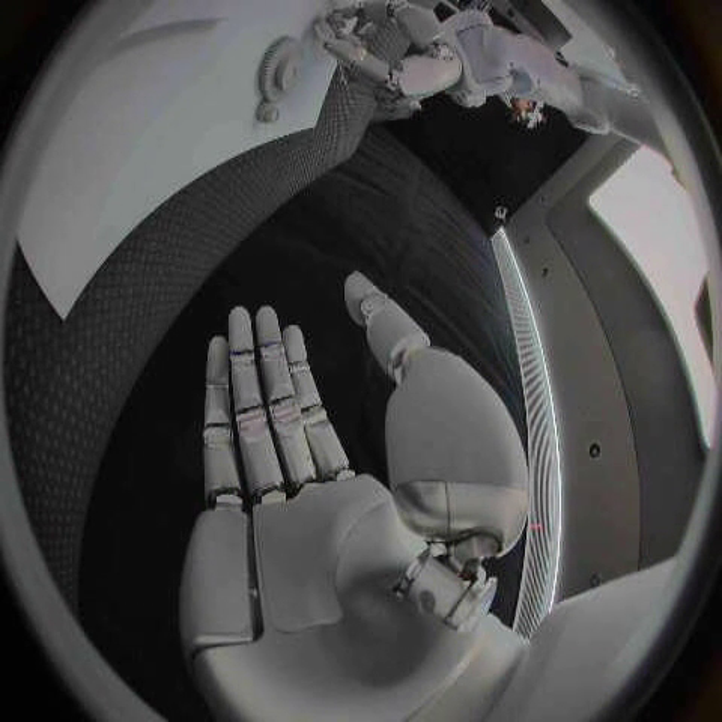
Question: how far behind the spot at pixel (217, 163), depth-wise, is the spot at pixel (238, 232)? Tell me briefly.
Answer: Around 121 millimeters, I think.

Question: how far behind the spot at pixel (242, 184), depth-wise, is the spot at pixel (266, 194)? Tell me briefly.
Answer: Around 76 millimeters, I think.

Question: how far behind the spot at pixel (182, 248), depth-wise, is the spot at pixel (202, 263)? Tell me briefly.
Answer: Around 50 millimeters, I think.

Question: Give me the depth of the spot at pixel (221, 181). Answer in a sentence.
Answer: It's 160 millimeters away.

Question: What is the Euclidean distance between the spot at pixel (242, 184) and the spot at pixel (266, 194)? Tell me briefly.
Answer: Somewhere around 85 millimeters.

